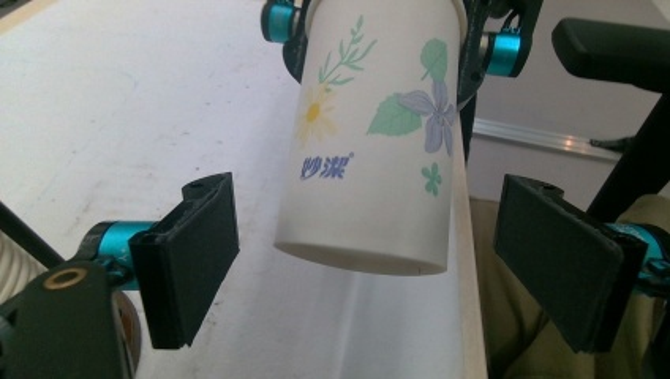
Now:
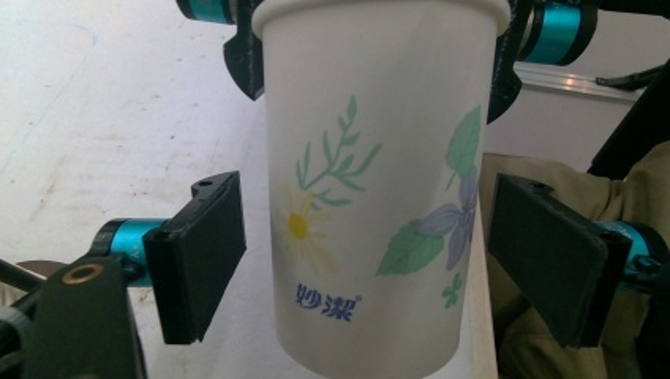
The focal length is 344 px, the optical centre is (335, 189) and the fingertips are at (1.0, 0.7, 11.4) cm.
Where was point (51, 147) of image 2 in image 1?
[90, 173]
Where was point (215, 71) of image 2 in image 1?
[239, 114]
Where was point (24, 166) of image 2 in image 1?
[65, 188]
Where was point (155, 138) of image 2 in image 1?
[182, 168]
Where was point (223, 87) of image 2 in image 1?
[246, 128]
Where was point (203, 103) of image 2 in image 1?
[226, 141]
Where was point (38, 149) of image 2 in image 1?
[78, 174]
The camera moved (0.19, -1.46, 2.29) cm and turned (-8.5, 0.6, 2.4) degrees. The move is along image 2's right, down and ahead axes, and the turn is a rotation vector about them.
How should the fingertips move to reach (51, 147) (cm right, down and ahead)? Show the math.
In image 1: (90, 173)
Lens distortion: small
Without the rotation = (90, 173) rotated by (8.5, -0.6, -2.4) degrees = (79, 132)
Parallax in x = 79 − 51 = 28 px
Pixels from centre = 79 − 335 = -256 px
Depth = (focal length × move right − pixels from centre × move ahead) ÷ parallax = (344 × 0.19 − (-256) × 2.29) ÷ 28 = (65.36 − (-586.24)) ÷ 28 = 651.6 ÷ 28 = 23.3 cm
Right of the camera ≈ -19.5 cm
Down from the camera ≈ -2.9 cm
Offset = (right, down, depth) − fingertips = (-19.5, -2.9, 23.3) − (1.0, 0.7, 11.4) = (-20.5, -3.6, 11.9) cm
Would closing now pinch that exact spot? no
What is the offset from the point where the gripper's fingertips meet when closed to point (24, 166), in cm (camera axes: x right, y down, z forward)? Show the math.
In image 1: (65, 188)
Lens distortion: small
Without the rotation = (65, 188) rotated by (8.5, -0.6, -2.4) degrees = (56, 148)
Parallax in x = 56 − 24 = 32 px
Pixels from centre = 56 − 335 = -279 px
Depth = (focal length × move right − pixels from centre × move ahead) ÷ parallax = (344 × 0.19 − (-279) × 2.29) ÷ 32 = (65.36 − (-638.91)) ÷ 32 = 704.27 ÷ 32 = 22.0 cm
Right of the camera ≈ -20.1 cm
Down from the camera ≈ -1.5 cm
Offset = (right, down, depth) − fingertips = (-20.1, -1.5, 22.0) − (1.0, 0.7, 11.4) = (-21.1, -2.2, 10.6) cm
Would closing now pinch that exact spot? no
